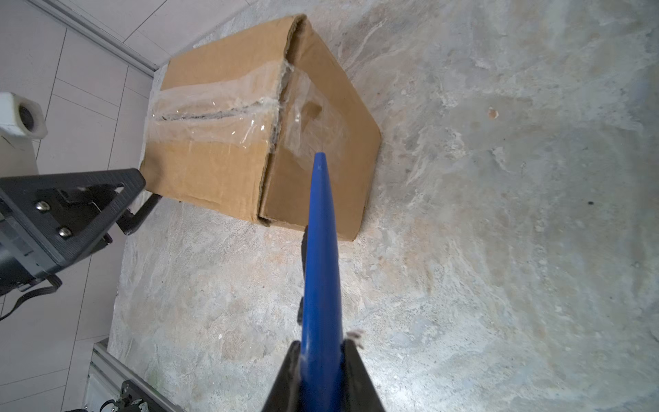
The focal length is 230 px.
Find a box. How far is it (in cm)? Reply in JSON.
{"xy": [257, 102], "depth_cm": 14.1}
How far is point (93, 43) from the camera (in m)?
0.594
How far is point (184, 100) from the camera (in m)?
0.193
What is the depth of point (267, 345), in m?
0.318
